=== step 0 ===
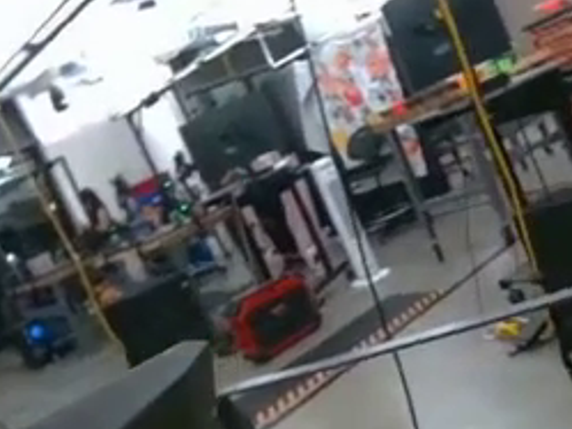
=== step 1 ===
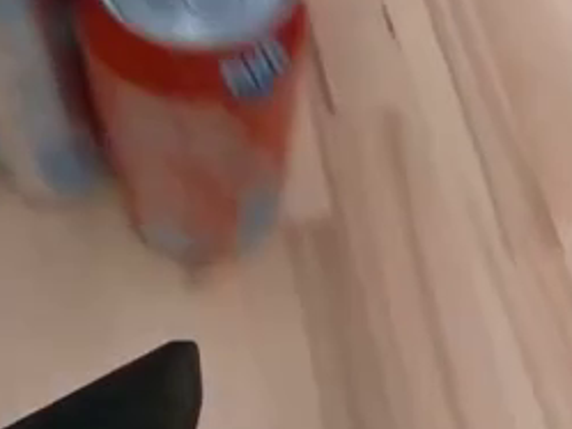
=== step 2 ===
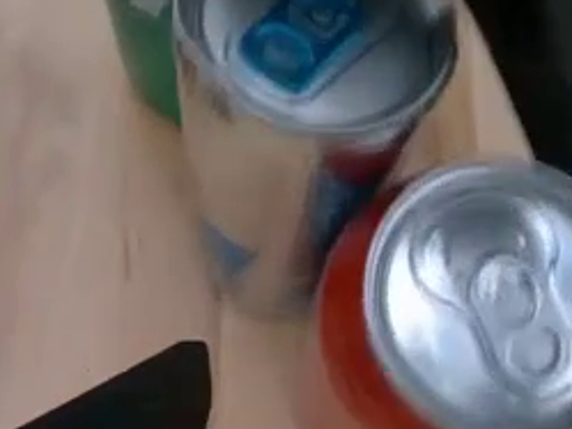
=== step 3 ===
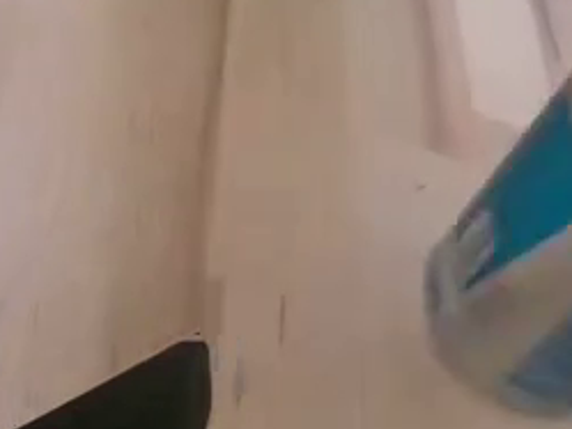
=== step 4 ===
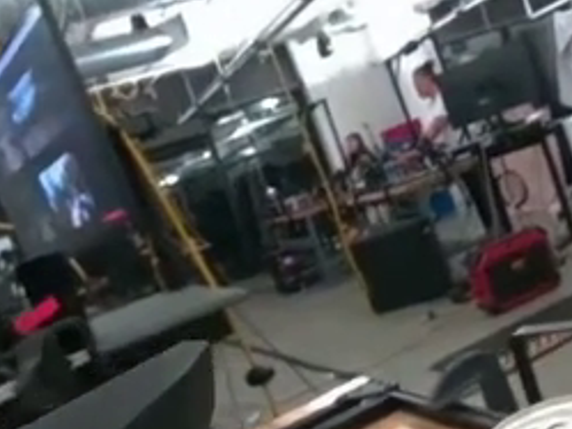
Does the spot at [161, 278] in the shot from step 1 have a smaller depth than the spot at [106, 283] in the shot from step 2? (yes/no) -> No
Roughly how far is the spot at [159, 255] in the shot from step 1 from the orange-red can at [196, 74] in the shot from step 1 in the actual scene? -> 0.11 m
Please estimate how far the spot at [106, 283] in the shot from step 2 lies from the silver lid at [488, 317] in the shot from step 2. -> 0.16 m
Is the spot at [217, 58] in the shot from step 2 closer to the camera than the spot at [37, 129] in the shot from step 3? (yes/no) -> Yes
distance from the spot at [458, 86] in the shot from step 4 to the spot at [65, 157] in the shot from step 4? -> 3.53 m
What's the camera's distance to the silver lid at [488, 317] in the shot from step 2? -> 0.13 m
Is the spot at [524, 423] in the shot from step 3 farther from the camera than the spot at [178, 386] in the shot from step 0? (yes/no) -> Yes
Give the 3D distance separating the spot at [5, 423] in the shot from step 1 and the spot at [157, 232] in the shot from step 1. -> 0.08 m
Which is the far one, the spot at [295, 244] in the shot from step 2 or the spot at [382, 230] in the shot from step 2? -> The spot at [295, 244] in the shot from step 2
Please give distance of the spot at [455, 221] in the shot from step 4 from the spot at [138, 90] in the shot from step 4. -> 2.42 m
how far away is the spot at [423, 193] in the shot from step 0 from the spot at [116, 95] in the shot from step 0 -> 2.11 m
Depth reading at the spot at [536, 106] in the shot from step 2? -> 0.15 m
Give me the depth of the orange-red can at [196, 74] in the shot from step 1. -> 0.20 m
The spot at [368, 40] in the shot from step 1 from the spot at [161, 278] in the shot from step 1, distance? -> 0.16 m
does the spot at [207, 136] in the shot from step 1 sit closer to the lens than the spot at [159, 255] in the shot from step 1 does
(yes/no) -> Yes
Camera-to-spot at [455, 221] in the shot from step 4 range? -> 4.78 m
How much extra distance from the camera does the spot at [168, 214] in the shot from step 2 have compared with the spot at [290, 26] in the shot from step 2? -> 0.12 m
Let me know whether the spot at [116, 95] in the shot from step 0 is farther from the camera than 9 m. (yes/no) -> No
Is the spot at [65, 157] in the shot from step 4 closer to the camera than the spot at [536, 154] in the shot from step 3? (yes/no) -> No
